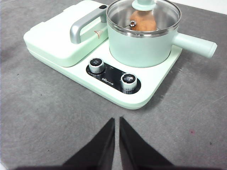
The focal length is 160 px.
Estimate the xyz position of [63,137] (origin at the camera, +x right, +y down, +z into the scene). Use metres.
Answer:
(-0.105, 0.106, 0.319)

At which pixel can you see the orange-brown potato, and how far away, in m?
(142, 21), 0.341 m

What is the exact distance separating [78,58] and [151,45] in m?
0.17

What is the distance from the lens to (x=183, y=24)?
0.57 metres

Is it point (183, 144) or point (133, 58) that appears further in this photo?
point (133, 58)

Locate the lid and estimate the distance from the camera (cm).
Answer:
(143, 12), 33.9 cm

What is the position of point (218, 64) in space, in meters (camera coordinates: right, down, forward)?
(0.281, -0.056, 0.440)

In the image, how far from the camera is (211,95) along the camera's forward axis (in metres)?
0.38

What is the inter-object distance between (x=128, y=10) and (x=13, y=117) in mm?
355

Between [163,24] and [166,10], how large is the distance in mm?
31

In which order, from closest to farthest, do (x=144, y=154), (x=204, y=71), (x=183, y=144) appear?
(x=144, y=154), (x=183, y=144), (x=204, y=71)

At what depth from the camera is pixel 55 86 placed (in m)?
0.40

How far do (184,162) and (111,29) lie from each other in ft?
0.94

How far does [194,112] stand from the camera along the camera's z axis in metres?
0.35

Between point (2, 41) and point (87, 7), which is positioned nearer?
point (87, 7)

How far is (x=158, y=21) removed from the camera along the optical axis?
387 mm

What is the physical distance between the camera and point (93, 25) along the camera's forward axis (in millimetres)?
405

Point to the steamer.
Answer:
(142, 46)

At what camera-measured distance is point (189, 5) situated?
0.66 meters

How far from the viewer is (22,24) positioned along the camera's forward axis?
1.955 ft
